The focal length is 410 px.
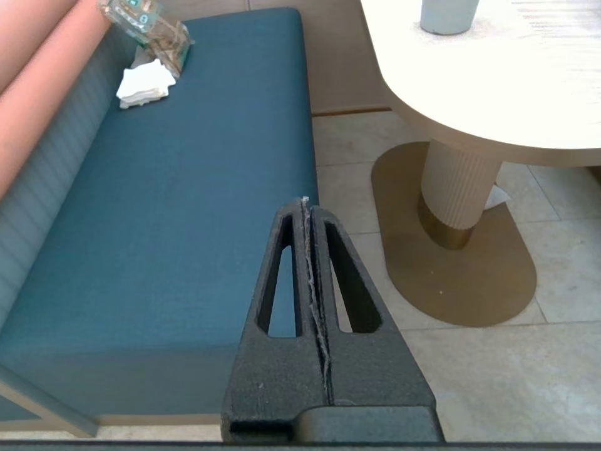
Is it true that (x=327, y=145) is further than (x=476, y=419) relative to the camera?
Yes

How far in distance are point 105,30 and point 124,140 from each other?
29.2 cm

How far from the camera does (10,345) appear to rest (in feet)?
1.961

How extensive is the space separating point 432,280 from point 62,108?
98.1 centimetres

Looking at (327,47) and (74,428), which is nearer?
(74,428)

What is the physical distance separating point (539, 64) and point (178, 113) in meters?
0.761

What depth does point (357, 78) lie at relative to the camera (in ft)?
5.115

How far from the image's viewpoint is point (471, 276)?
43.82 inches

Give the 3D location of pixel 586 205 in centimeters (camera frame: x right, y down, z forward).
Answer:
(83.4, -5.9, 126.5)

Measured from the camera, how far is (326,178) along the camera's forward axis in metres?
1.390

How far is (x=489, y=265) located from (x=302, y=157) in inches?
25.04

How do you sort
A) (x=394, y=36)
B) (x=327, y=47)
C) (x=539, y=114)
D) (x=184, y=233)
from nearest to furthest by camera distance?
(x=539, y=114), (x=394, y=36), (x=184, y=233), (x=327, y=47)

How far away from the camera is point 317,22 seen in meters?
1.404

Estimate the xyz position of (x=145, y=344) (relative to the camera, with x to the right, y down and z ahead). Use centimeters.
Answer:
(-22.9, 17.5, 57.9)

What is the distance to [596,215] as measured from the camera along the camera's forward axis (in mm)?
1239

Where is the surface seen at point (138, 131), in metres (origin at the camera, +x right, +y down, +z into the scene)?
(-0.385, -0.223, 0.931)

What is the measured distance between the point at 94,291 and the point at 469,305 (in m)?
0.871

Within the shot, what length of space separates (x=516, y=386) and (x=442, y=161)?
540 mm

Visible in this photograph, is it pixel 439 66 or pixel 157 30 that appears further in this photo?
pixel 157 30

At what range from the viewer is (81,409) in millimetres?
803

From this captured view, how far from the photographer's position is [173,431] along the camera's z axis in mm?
886

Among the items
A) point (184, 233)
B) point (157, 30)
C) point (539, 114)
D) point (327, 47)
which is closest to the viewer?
point (539, 114)

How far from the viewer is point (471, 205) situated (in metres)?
1.079
